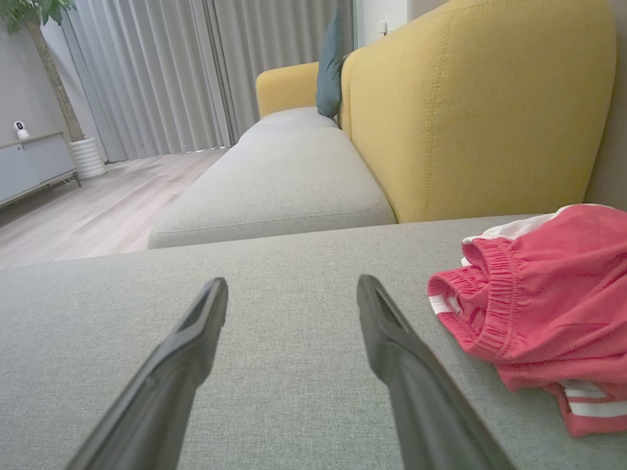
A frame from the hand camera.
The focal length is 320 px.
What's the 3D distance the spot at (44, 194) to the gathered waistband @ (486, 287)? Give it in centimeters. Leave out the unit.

361.4

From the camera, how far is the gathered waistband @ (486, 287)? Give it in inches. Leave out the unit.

9.2

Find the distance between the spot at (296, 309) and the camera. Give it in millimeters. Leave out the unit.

312

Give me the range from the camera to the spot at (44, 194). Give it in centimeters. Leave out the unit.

273.7

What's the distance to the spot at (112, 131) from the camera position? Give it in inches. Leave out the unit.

145.4

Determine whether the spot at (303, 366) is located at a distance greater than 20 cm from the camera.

yes

